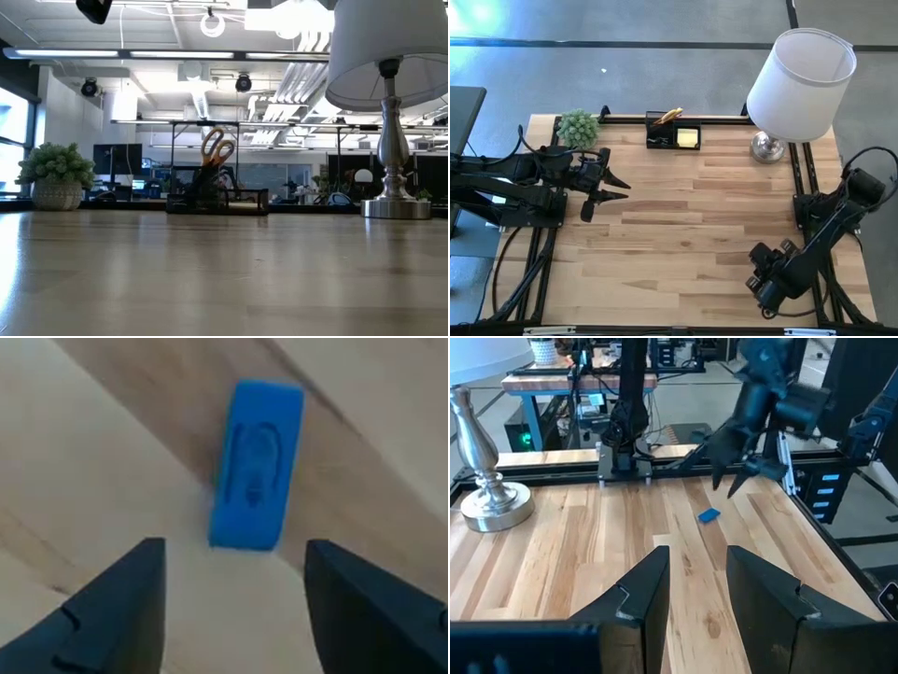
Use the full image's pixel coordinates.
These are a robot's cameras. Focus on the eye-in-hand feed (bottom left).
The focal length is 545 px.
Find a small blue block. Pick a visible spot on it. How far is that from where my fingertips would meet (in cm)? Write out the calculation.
Where the fingertips would meet: pixel (246, 560), depth ≈ 10.9 cm
Small blue block: pixel (256, 467), depth ≈ 15.4 cm
Ahead = object depth - fingertip depth = 15.4 - 10.9 = 4.5 cm
Right of the fingertips ≈ 0.7 cm
Down from the fingertips ≈ -1.9 cm
Total distance = sqrt(ahead^2 + right^2 + down^2) = sqrt(4.5^2 + 0.7^2 + (-1.9)^2) = 4.9 cm
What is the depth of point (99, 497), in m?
0.157
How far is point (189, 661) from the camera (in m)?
0.167
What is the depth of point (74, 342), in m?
0.150
